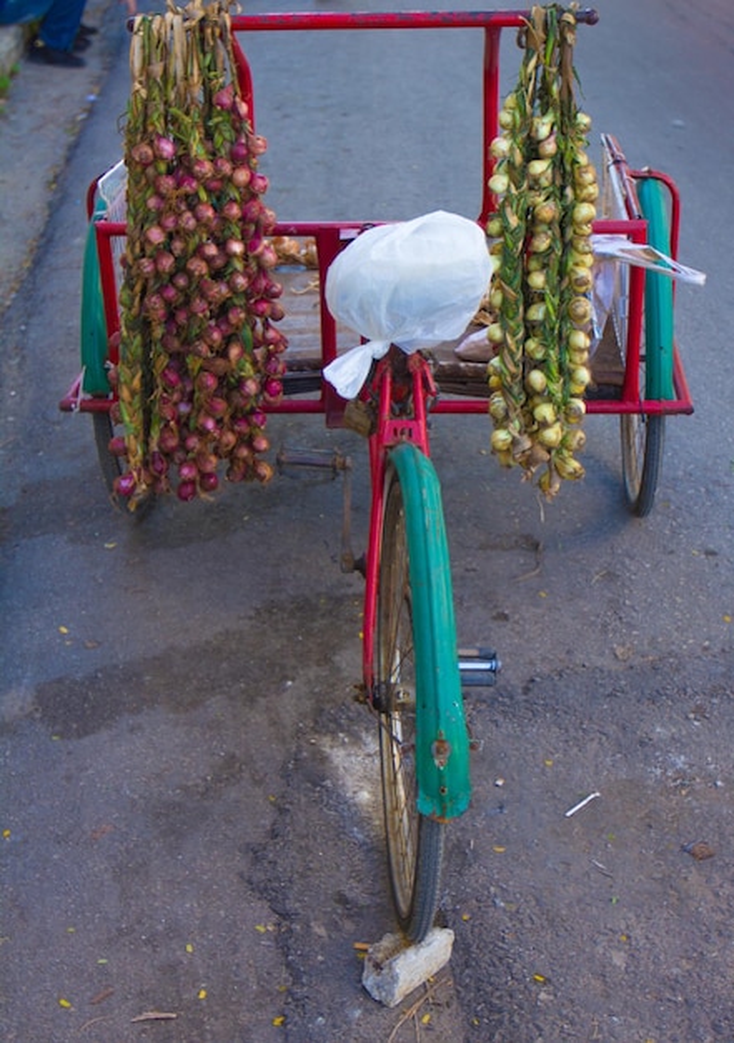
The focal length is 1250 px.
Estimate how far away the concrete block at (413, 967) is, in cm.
269.7
